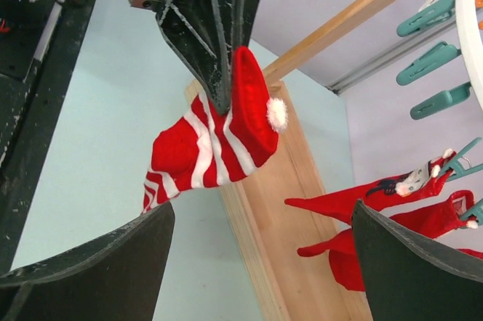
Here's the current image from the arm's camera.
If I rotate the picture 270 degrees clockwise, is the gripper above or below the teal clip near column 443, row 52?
below

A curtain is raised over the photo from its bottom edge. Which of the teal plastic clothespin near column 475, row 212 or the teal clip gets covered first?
the teal plastic clothespin

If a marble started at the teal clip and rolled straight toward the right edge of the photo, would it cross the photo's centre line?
no

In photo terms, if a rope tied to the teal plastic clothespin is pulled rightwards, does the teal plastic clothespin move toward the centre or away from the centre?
away from the centre

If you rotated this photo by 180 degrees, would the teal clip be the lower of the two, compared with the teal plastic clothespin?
yes

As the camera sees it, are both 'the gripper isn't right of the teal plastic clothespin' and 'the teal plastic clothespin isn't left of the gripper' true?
yes

